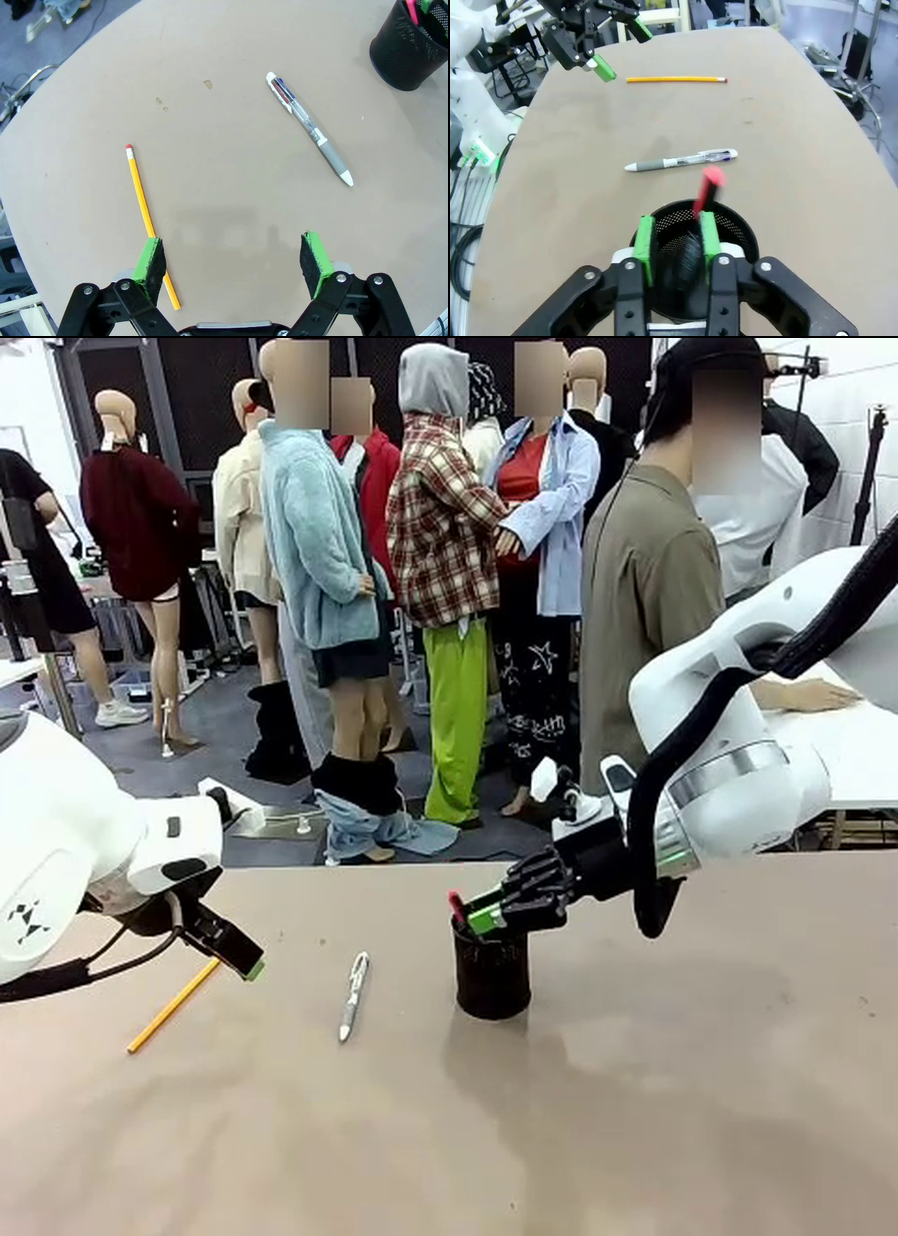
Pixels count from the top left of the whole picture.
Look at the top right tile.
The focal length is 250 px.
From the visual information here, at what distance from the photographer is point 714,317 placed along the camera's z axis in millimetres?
69

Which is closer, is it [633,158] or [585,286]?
[585,286]

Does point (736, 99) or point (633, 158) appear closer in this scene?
point (633, 158)

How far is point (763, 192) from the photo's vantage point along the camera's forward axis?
28.1 centimetres

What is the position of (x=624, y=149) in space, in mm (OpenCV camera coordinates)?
(-69, -32, 348)

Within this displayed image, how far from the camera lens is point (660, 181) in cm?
30.7

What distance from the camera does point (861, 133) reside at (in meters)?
0.314

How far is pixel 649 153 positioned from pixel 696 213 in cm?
18.4

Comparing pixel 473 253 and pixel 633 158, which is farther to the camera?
pixel 473 253

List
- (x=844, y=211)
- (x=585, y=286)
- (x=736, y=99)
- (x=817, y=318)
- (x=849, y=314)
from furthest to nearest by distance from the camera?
(x=736, y=99)
(x=844, y=211)
(x=849, y=314)
(x=585, y=286)
(x=817, y=318)

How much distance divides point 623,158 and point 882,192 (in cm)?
35.3

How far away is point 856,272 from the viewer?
204 millimetres

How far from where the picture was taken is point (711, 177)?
0.515ft

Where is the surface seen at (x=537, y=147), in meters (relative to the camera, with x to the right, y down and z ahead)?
(-0.227, -0.042, 0.380)

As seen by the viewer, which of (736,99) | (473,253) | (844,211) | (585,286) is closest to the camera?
(585,286)

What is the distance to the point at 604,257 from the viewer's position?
0.255 meters

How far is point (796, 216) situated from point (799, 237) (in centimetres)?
2.5

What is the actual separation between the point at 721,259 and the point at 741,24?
2.965 meters

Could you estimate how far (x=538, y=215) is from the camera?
0.298 metres

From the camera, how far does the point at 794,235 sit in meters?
0.243

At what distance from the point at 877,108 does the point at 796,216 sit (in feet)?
6.971

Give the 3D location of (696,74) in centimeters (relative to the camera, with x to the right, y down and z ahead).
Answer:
(4.0, -18.1, 44.5)

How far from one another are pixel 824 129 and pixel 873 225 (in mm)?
159
